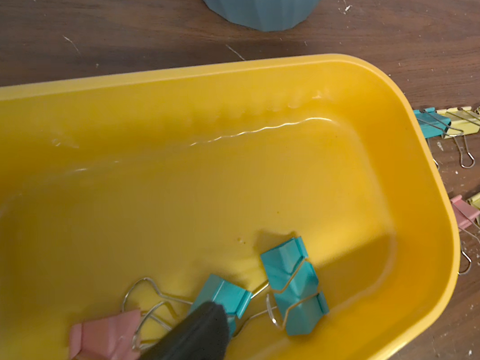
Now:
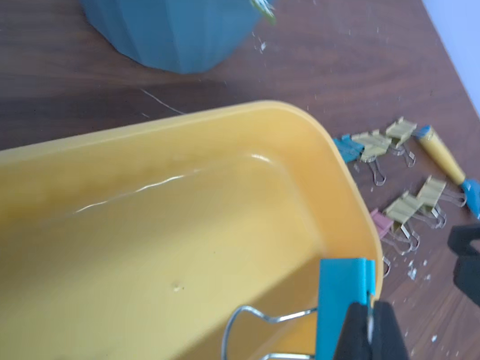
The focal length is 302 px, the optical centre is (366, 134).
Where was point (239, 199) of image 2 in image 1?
[308, 162]
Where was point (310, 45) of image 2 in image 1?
[397, 7]
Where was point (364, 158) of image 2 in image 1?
[449, 135]
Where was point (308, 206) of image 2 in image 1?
[380, 180]
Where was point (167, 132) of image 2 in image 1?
[233, 79]
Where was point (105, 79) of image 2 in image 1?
[196, 33]
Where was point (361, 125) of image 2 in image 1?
[451, 99]
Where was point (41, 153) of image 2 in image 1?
[115, 85]
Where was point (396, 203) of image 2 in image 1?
out of view
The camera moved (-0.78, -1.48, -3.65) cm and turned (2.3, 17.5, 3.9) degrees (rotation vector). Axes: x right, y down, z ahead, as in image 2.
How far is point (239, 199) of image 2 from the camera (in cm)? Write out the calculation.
Match in image 1: (308, 162)
Lens distortion: small, but non-square pixels can throw off triangulation
Estimated depth ≈ 24.7 cm
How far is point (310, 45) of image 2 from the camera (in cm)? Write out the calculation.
Match in image 1: (397, 7)
Lens distortion: small, but non-square pixels can throw off triangulation
Estimated depth ≈ 37.6 cm
